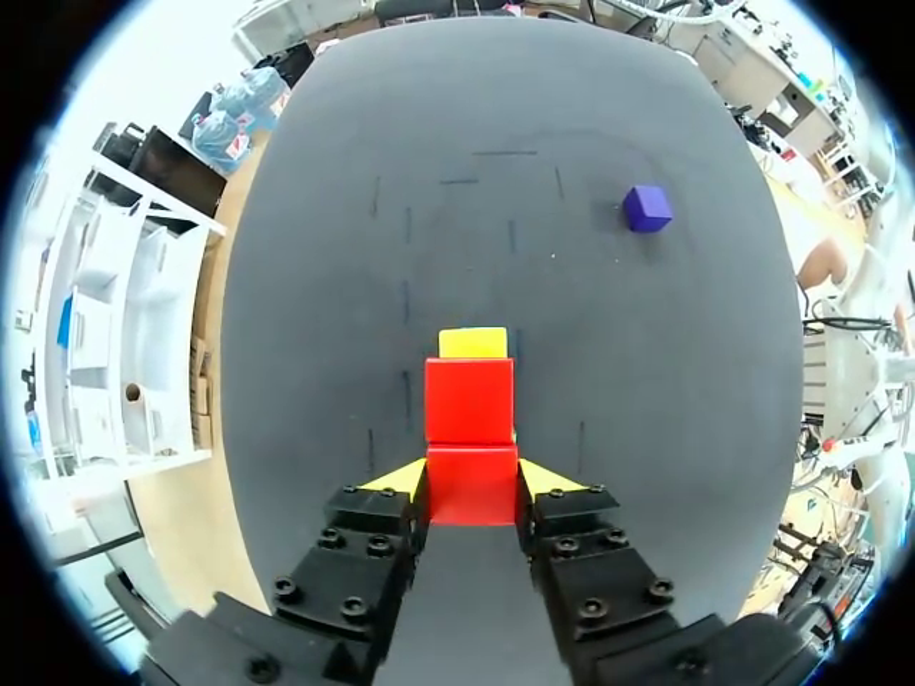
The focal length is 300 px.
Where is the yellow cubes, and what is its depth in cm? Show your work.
Location: (472, 345)
Opposite edges: (439, 343), (506, 343)
Apparent size = 506 - 439 = 67 px
Physical size ≈ 3.0 cm
Depth = focal length * physical size / apparent size = 300 * 3.0 / 67 = 13.4 cm
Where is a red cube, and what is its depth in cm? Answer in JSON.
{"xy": [472, 488], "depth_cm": 9.8}
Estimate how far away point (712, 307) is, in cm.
21.1
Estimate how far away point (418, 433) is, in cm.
22.0
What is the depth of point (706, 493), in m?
0.198
